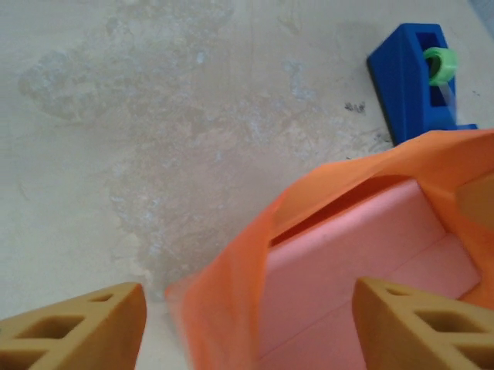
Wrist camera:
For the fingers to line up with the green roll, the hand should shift 21.4 cm right.
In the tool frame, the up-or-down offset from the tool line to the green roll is 5.0 cm up.
